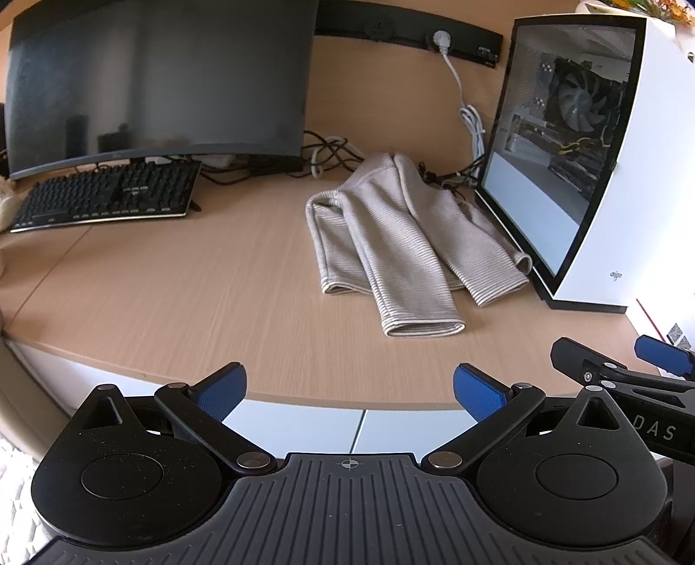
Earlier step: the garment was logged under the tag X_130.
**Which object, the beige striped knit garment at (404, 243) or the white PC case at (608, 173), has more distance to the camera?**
beige striped knit garment

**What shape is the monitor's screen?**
It is a wide, slightly curved rectangle.

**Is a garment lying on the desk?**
Yes, it is.

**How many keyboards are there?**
There is one keyboard.

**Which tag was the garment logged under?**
X_130

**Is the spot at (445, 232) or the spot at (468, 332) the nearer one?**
spot at (468, 332)

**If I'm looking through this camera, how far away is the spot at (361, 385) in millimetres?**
281

